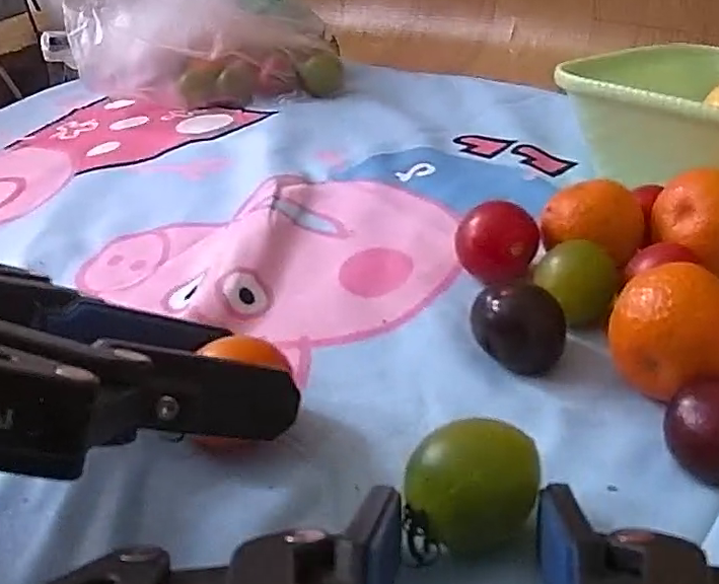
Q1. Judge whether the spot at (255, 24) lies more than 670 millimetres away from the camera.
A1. nope

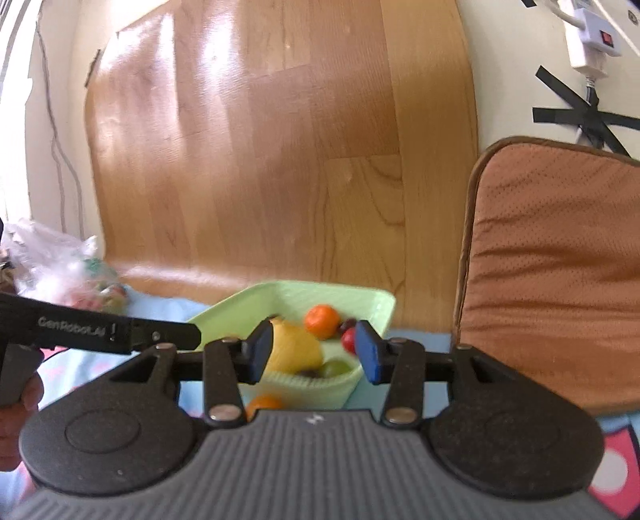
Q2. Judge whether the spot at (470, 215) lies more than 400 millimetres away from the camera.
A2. nope

